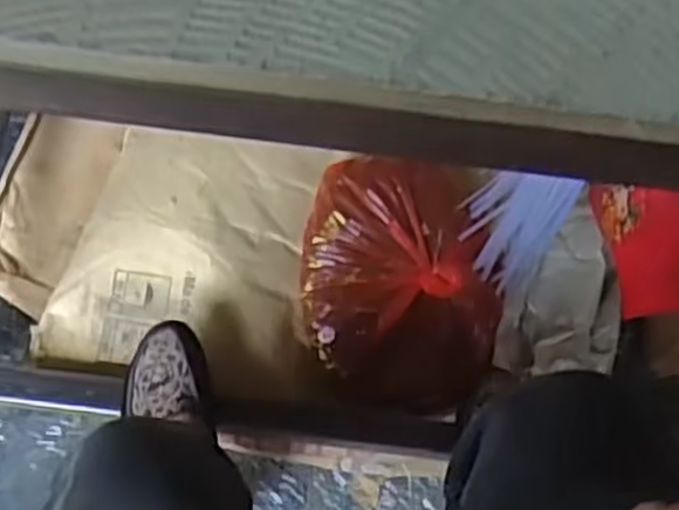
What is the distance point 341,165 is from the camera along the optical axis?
1032 mm

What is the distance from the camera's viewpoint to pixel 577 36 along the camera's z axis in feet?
1.05

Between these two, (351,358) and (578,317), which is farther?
(578,317)

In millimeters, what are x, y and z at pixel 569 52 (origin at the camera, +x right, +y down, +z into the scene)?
(85, -75, 318)

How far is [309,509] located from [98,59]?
2.653ft

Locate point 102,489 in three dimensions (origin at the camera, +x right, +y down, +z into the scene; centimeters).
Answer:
(-12.5, 12.3, 45.9)

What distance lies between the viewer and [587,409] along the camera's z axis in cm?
47.2

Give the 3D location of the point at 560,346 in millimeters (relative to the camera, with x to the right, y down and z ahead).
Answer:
(276, 114, 1078)

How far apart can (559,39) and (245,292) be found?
2.363 ft

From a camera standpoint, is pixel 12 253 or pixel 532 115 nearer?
pixel 532 115

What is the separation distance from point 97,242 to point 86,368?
14.9 cm

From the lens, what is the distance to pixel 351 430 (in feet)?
3.22

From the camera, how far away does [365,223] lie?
1.00 metres

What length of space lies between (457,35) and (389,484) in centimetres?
80.7

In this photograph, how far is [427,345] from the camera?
1010 mm

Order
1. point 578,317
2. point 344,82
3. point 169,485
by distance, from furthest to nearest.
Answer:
1. point 578,317
2. point 169,485
3. point 344,82

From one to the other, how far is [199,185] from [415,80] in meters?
0.76

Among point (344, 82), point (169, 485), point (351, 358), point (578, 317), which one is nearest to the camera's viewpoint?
point (344, 82)

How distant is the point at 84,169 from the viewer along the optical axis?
1.18 meters

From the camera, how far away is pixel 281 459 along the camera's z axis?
103.3 centimetres

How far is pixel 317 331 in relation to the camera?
98.0cm

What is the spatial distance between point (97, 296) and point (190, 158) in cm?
19.5
